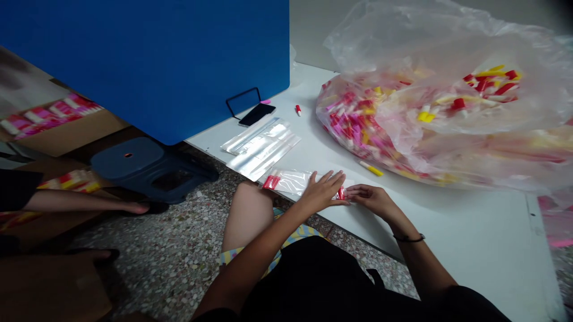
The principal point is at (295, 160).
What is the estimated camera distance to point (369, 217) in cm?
34.0

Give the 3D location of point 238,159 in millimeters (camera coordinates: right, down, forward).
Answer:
(-154, -3, 382)

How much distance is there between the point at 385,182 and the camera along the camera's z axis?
15.48 inches

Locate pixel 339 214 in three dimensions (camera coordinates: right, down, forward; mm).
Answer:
(108, 176, 343)

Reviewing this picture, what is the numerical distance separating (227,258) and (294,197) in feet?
0.72

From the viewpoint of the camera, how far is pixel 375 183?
1.294 feet

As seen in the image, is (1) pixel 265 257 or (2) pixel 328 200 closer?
(1) pixel 265 257

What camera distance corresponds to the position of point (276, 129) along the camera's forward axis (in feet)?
1.50

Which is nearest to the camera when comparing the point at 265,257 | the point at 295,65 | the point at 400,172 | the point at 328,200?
the point at 265,257

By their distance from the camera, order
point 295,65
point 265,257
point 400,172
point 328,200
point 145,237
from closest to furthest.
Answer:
point 265,257, point 328,200, point 400,172, point 295,65, point 145,237

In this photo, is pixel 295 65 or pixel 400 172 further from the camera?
pixel 295 65

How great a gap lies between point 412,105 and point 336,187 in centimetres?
34.5

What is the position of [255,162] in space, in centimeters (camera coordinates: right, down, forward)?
(-11.0, 0.7, 39.0)

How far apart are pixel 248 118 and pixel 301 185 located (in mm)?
399

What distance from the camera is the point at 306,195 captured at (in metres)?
0.33

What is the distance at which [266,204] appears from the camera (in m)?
0.39

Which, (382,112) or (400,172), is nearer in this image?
(382,112)

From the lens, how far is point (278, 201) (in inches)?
18.08

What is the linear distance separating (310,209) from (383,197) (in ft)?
0.51

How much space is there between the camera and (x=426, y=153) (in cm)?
33.3

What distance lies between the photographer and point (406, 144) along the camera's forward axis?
348 millimetres

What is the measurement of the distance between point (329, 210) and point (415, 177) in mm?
244

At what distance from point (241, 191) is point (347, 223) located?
0.956 feet
